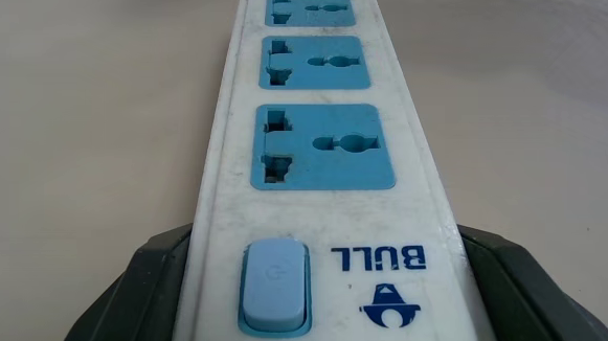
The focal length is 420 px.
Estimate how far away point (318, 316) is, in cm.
7.1
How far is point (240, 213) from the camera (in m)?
0.085
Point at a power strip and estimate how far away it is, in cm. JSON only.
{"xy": [334, 323], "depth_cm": 7.1}
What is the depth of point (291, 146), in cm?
9.8
